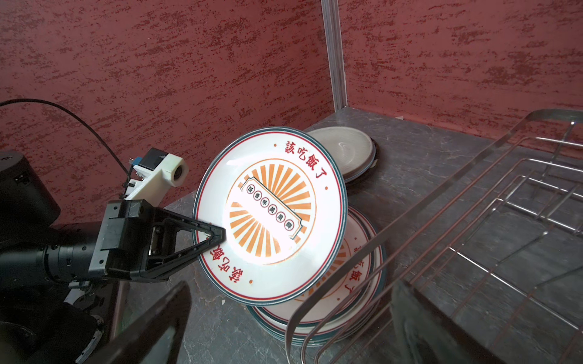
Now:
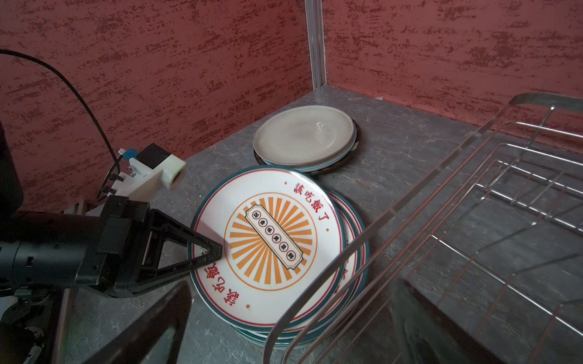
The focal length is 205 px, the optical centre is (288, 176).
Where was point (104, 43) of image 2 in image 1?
[160, 83]
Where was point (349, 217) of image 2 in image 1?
[365, 227]
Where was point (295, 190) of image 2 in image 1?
moved
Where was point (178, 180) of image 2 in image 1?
moved
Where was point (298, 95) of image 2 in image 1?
[321, 117]
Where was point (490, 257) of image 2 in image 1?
[515, 272]
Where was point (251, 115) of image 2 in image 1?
hidden
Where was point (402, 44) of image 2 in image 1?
[419, 67]
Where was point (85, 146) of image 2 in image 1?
hidden
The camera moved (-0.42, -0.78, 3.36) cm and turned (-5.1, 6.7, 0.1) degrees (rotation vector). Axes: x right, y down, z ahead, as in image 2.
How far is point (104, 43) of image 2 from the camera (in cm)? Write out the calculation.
In image 1: (160, 83)
Lens distortion: small, but non-square pixels can throw off triangulation
Depth by eye ≈ 38.7 cm
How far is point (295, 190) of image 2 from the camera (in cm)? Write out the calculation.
In image 1: it moved, so can't triangulate
Depth by eye ≈ 27.6 cm
